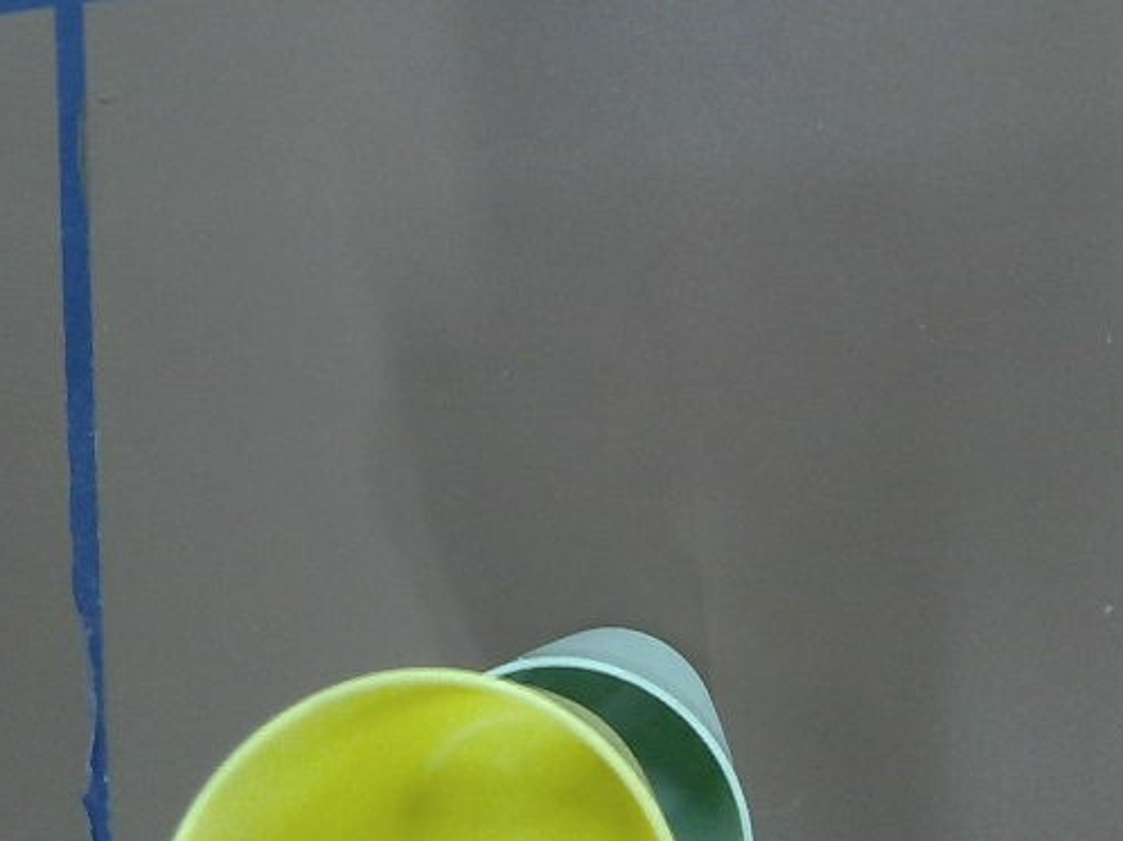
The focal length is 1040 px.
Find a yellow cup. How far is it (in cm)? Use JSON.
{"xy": [407, 783], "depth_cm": 21.2}
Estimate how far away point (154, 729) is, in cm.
32.5
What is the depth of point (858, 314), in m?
0.302
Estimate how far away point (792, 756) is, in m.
0.300
